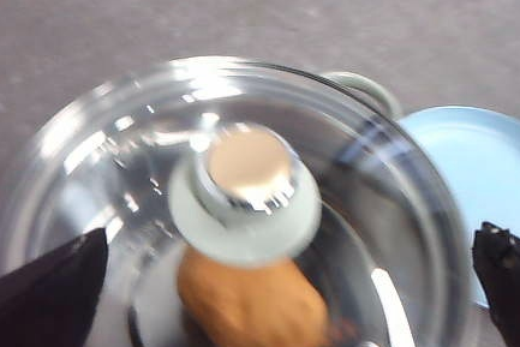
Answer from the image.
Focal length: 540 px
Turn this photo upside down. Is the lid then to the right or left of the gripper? right
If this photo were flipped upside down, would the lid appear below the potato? yes
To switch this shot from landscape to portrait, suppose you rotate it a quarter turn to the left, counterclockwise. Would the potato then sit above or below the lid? above
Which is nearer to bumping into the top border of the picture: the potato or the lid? the lid
